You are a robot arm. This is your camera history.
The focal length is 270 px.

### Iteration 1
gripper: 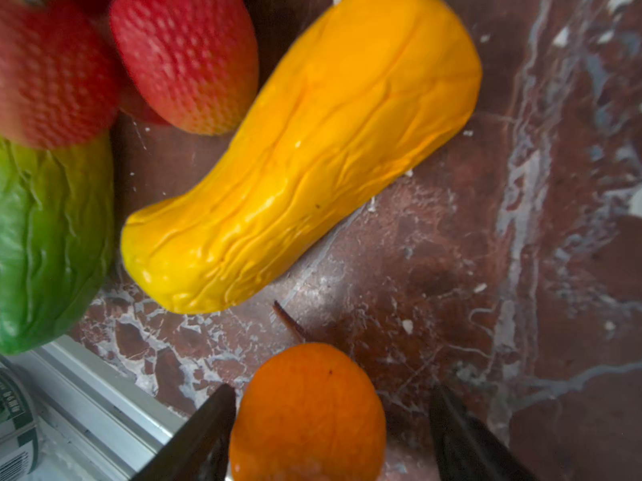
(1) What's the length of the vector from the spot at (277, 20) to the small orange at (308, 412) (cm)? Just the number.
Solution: 13
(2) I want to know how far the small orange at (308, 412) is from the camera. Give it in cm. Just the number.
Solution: 7
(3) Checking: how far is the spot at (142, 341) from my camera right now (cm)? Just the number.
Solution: 15

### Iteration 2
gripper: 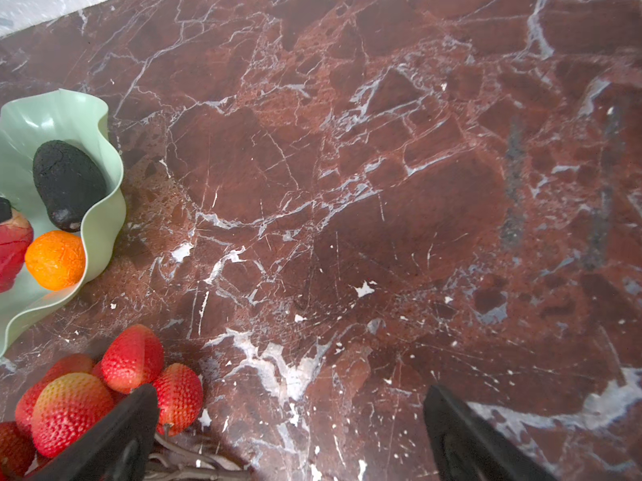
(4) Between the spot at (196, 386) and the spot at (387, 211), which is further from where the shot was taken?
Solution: spot at (387, 211)
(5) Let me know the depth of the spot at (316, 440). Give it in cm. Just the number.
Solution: 17
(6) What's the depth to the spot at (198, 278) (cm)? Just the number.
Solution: 22
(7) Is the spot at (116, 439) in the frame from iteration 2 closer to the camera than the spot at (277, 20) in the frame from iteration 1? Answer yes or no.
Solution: Yes
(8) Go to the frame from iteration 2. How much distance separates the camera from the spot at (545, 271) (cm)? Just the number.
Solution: 18
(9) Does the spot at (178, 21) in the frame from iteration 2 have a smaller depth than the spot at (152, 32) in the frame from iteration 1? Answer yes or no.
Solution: No
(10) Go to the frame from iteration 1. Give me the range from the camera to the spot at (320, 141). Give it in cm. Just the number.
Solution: 6
